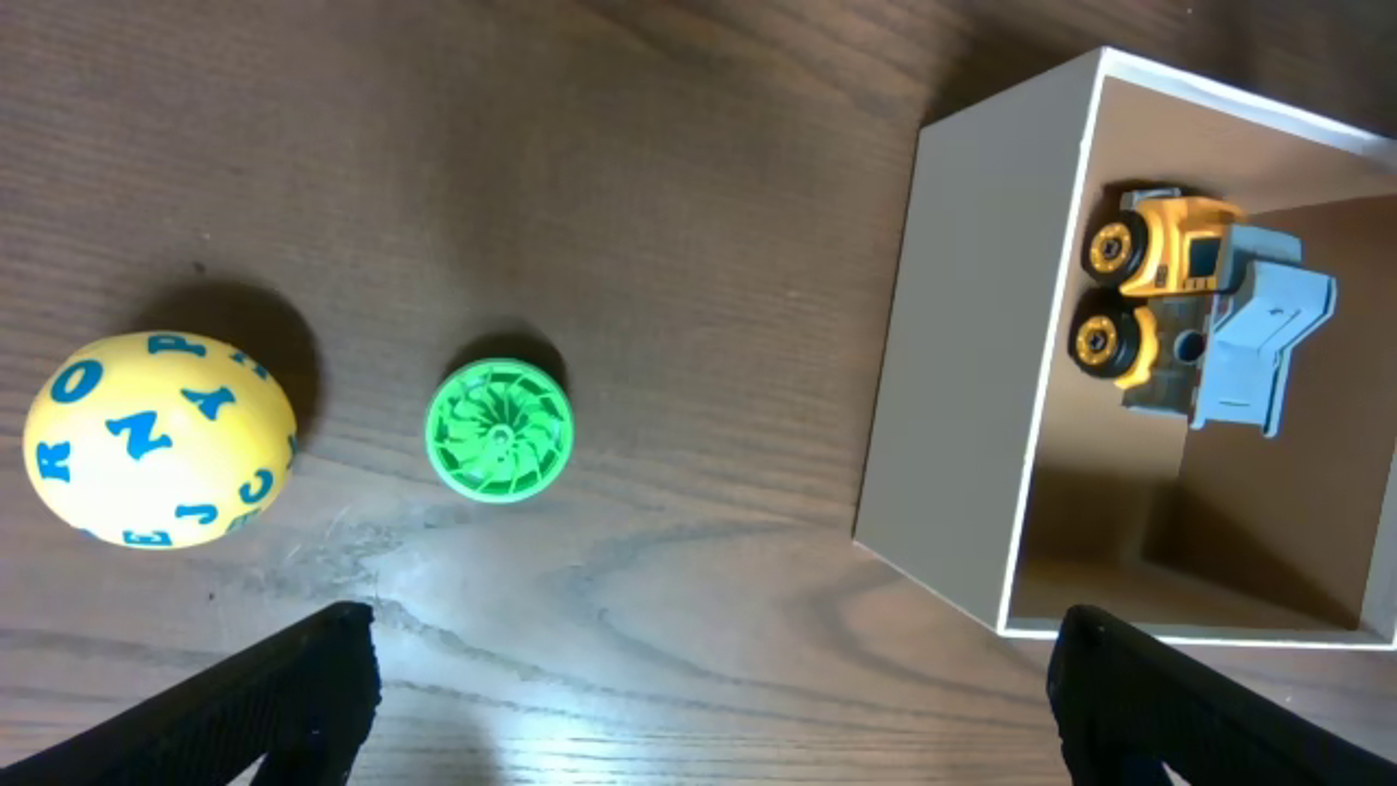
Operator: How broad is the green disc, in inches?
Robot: 2.0 in
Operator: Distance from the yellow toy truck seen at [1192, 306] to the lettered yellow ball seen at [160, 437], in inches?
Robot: 14.6 in
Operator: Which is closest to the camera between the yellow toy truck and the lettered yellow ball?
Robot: The lettered yellow ball
